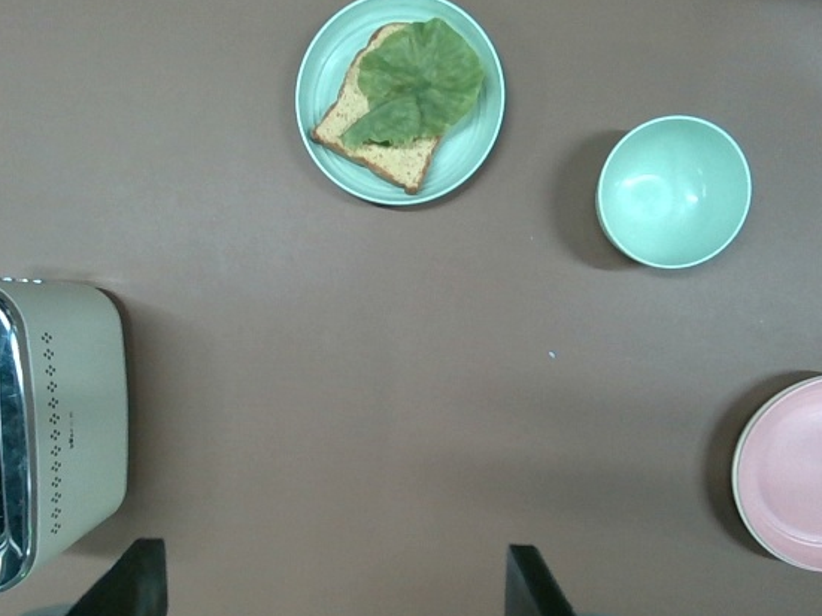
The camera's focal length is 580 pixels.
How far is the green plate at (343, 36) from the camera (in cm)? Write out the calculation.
True span ≈ 19.9 cm
Edges: (296, 99), (503, 99)
Span in pixels = 503 - 296 = 207 px
Distance from the camera = focal length × true span / span in pixels = 580 × 19.9 / 207 = 55.8 cm
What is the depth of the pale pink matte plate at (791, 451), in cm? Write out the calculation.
True span ≈ 17.5 cm
Edges: (789, 388), (789, 563)
Span in pixels = 563 - 388 = 175 px
Distance from the camera = focal length × true span / span in pixels = 580 × 17.5 / 175 = 58.0 cm
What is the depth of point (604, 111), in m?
0.559
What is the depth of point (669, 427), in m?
0.584
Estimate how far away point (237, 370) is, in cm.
60.0
